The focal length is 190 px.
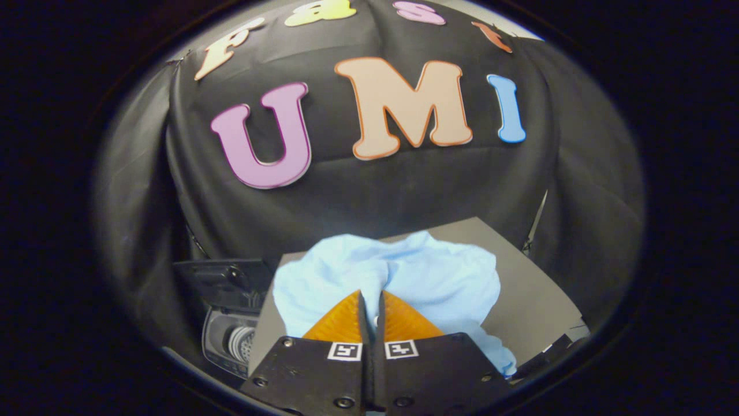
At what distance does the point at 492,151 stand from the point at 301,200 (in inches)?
22.56

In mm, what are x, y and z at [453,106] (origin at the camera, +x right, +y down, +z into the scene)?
(198, -313, 366)

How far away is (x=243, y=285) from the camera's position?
13.08 inches

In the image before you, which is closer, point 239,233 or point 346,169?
point 346,169

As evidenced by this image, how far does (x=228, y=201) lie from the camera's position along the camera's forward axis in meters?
0.46

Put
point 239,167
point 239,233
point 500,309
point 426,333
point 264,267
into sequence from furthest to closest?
1. point 239,233
2. point 239,167
3. point 264,267
4. point 500,309
5. point 426,333

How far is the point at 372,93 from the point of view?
1.089 feet

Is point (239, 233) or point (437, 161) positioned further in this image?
point (239, 233)

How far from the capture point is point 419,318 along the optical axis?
0.316 feet

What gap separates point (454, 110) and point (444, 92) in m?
0.06

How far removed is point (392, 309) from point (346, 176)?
40.6cm

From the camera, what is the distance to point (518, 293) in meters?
0.15

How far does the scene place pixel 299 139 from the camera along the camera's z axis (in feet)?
1.28

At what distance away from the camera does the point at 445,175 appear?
481 mm

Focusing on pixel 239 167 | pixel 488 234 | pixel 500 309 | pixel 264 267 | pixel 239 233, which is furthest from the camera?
pixel 239 233

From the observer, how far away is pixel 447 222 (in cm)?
56.9

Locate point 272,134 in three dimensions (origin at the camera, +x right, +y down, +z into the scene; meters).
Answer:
(-0.250, -0.228, 0.376)

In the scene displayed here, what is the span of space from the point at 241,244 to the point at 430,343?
0.69 m

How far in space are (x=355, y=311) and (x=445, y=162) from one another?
1.537 feet

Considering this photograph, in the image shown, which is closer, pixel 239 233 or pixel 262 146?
pixel 262 146

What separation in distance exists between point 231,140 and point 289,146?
7.40 inches

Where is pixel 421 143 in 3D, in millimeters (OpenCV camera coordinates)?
(117, -205, 422)

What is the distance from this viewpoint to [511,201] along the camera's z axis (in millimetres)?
549
